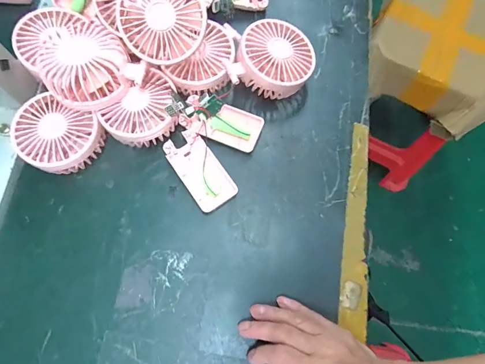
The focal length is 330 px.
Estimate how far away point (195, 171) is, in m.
0.360
